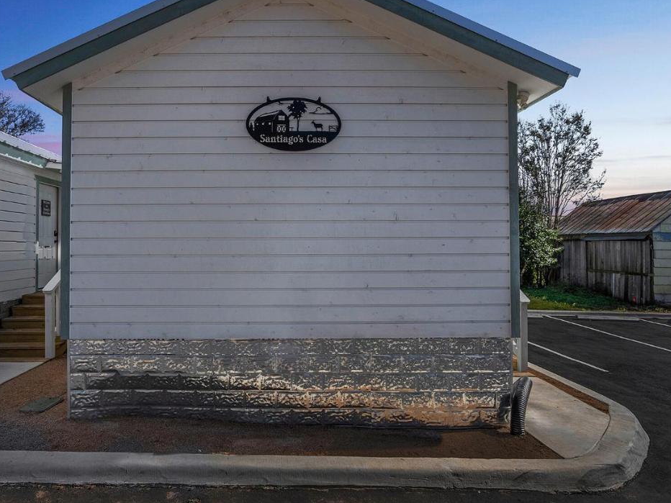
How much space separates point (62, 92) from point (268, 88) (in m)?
2.22

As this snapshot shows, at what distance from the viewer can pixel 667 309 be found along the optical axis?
16677 mm

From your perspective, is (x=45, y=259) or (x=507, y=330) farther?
(x=45, y=259)

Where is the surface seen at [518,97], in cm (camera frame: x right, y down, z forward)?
(203, -173, 548)

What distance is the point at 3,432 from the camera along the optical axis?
4.54 meters

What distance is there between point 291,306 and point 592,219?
761 inches

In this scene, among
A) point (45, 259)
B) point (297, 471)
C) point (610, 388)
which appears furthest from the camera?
point (45, 259)

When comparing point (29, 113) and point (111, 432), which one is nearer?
point (111, 432)

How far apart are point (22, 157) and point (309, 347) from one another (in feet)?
24.0

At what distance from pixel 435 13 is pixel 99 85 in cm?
353

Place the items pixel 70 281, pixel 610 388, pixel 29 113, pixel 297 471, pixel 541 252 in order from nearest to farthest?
pixel 297 471 → pixel 70 281 → pixel 610 388 → pixel 541 252 → pixel 29 113

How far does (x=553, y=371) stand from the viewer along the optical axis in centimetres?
838

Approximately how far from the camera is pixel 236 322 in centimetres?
493

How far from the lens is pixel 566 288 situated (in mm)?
20314

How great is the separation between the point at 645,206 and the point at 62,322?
20152 millimetres

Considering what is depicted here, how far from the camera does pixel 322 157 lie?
16.4ft

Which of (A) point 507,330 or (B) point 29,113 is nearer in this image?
(A) point 507,330

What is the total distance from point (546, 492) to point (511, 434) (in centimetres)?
91

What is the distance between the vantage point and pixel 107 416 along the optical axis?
4945mm

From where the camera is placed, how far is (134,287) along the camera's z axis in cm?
484

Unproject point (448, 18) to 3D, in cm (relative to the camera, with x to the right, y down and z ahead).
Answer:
(109, -228, 469)

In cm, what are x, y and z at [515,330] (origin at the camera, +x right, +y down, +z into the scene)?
(186, 82, 521)

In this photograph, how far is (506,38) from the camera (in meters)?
4.72
